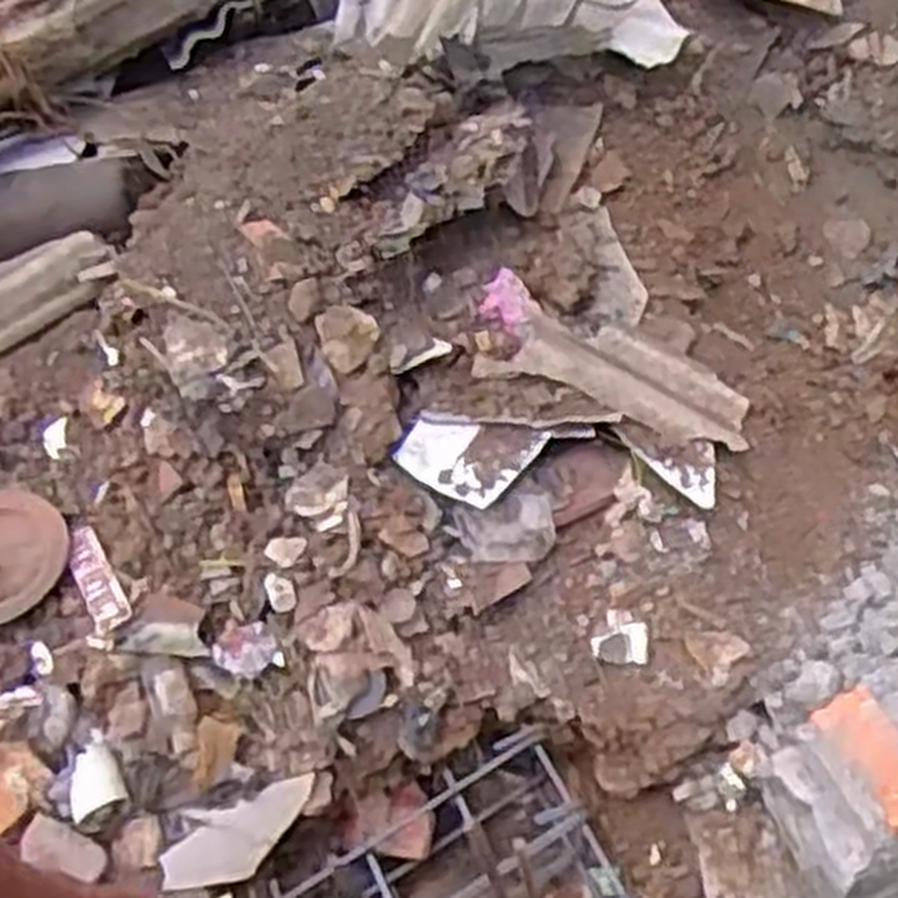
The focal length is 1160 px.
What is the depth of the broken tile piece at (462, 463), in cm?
157.5
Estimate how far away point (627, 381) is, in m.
1.589
